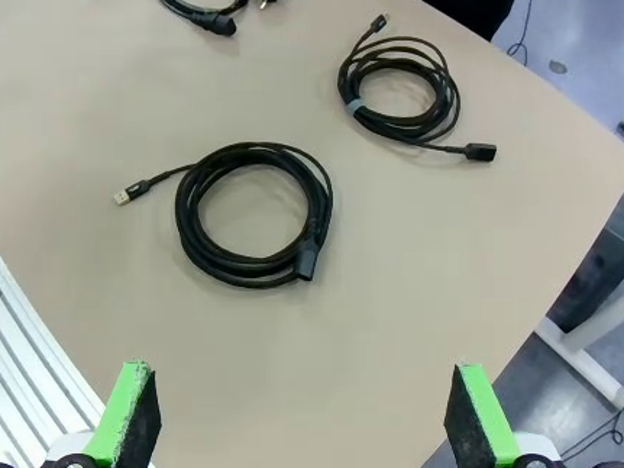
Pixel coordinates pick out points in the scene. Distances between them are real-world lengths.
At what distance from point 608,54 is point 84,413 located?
91.52 inches

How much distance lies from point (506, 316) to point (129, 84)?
1.535ft

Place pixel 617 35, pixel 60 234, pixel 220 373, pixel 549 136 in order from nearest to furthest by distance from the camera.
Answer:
pixel 220 373, pixel 60 234, pixel 549 136, pixel 617 35

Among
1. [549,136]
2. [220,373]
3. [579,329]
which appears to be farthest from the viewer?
[579,329]

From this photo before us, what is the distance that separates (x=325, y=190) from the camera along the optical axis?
0.487 meters

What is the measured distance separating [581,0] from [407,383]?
2.457 m

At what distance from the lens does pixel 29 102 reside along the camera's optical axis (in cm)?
54.8

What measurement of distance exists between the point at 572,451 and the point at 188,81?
1263mm

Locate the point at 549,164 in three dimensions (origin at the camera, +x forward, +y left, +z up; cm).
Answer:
(52.9, -25.9, 7.6)

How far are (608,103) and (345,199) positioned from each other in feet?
5.863

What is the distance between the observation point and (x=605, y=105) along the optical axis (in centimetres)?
178.6

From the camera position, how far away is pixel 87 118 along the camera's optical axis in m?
0.537

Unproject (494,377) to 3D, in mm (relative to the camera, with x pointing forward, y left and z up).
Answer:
(418, -156, -121)

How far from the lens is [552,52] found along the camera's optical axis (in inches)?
75.58

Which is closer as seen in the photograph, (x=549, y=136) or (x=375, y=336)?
(x=375, y=336)

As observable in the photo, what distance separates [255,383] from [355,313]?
10.3cm

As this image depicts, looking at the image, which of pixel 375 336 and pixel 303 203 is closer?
pixel 375 336

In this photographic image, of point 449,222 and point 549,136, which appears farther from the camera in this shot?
point 549,136

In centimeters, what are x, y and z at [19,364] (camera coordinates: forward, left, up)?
(54.9, 35.0, -15.6)

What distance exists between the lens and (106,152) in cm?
51.4

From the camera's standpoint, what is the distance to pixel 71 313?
1.417 feet

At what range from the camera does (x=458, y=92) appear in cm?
54.9

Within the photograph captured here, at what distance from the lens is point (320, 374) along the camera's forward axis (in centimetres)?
41.8
